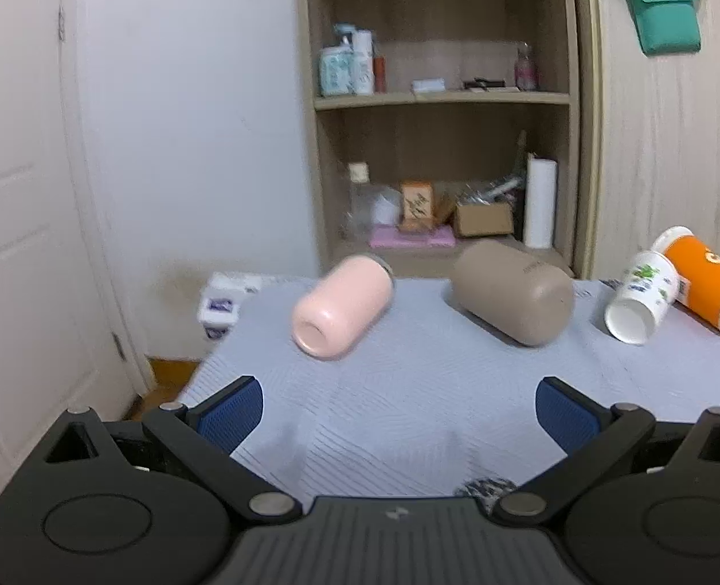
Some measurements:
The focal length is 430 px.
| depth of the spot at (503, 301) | 0.359 m. |
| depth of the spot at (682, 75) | 0.512 m. |
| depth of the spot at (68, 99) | 1.010 m. |
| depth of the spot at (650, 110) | 0.556 m. |
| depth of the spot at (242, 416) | 0.128 m. |
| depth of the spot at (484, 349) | 0.370 m. |
